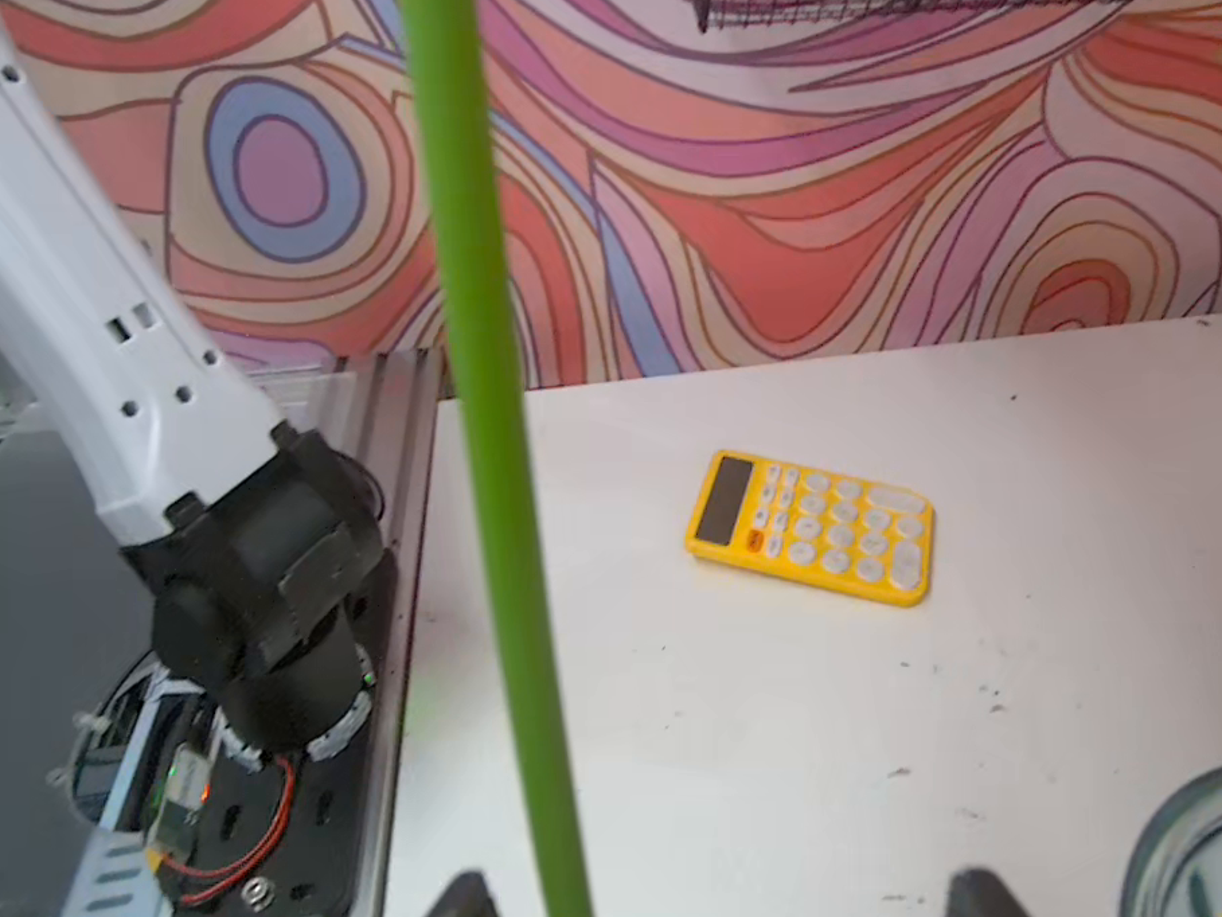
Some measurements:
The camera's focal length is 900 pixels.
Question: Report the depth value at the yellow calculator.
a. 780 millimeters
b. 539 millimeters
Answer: b.

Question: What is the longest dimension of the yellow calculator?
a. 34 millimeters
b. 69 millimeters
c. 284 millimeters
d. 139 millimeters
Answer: d.

